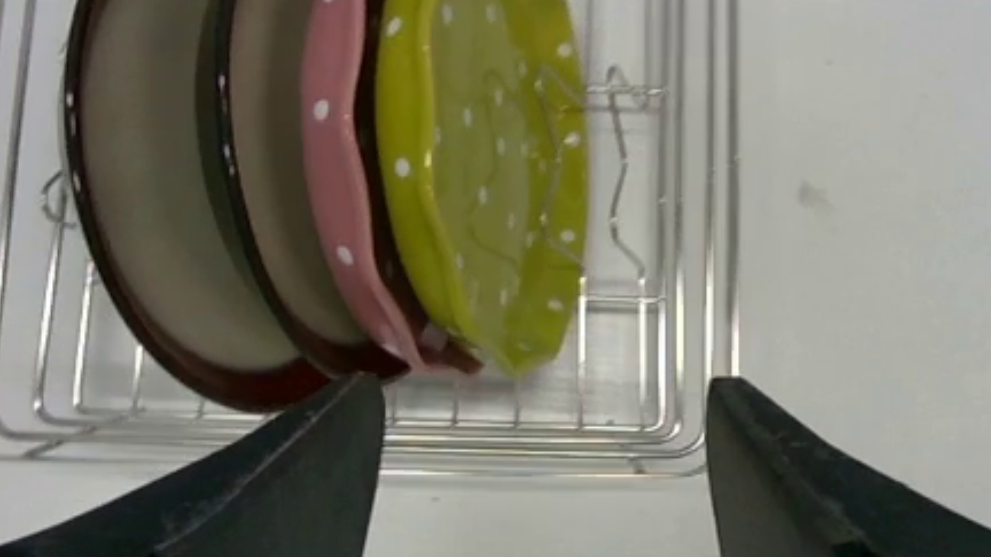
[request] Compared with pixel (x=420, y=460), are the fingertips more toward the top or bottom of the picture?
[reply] top
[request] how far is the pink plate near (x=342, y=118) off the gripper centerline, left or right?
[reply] left by 2.7 in
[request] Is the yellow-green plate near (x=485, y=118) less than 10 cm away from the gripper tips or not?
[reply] nope
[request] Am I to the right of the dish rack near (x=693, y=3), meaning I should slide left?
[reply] nope
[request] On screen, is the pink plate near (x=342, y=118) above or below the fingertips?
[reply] above
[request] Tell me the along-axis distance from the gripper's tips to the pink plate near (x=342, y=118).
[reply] 5.3 in
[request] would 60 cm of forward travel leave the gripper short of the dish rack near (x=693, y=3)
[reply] nope
